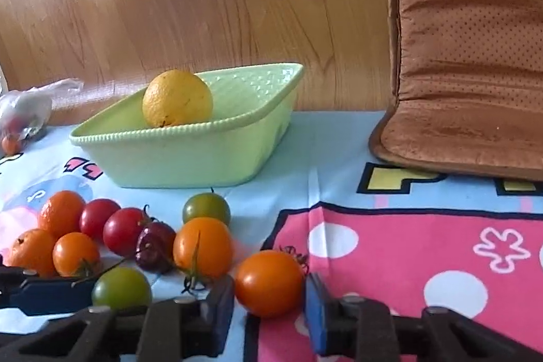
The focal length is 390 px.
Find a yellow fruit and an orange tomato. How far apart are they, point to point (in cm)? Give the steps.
Yellow fruit: pixel (177, 99), depth ≈ 31.9 cm
Orange tomato: pixel (269, 283), depth ≈ 13.6 cm
Offset in the image plane ≈ 13.8 cm
Depth offset = 31.9 - 13.6 = 18.3 cm
Distance = sqrt(offset in the image plane^2 + depth offset^2) = sqrt(13.8^2 + 18.3^2) = 22.9 cm
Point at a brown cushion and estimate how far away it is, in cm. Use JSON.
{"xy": [536, 42], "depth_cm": 26.4}
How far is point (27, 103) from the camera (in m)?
0.48
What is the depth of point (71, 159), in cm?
37.7
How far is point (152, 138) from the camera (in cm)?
24.1
